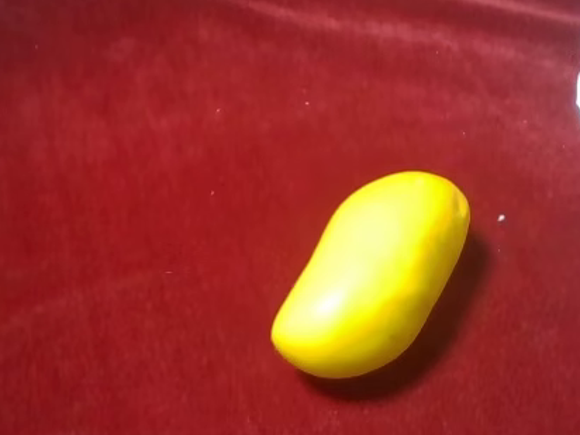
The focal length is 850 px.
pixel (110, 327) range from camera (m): 0.385
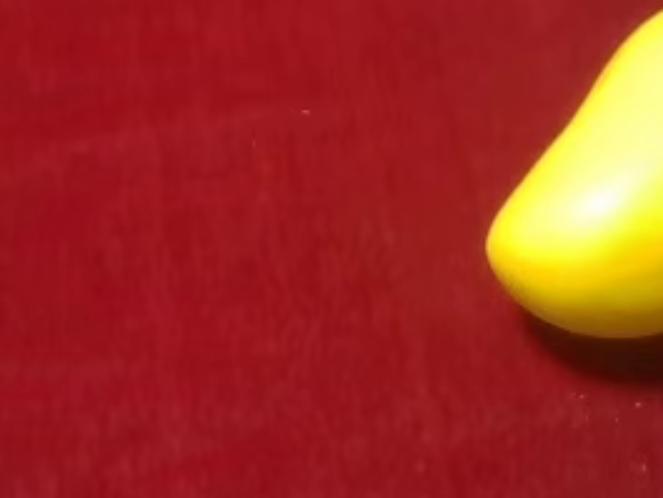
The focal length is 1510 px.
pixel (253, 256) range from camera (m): 0.379
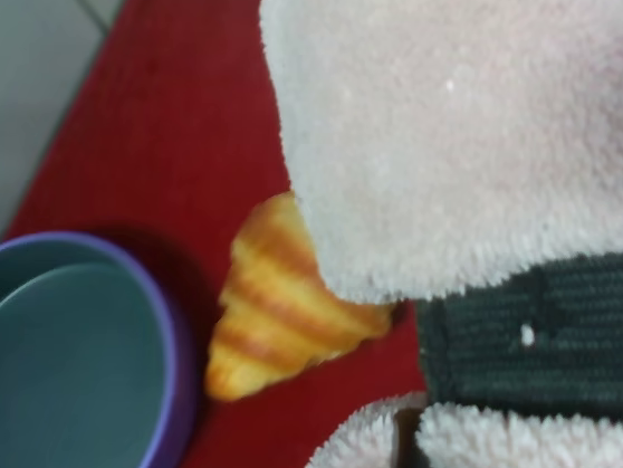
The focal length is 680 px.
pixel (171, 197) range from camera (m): 0.355
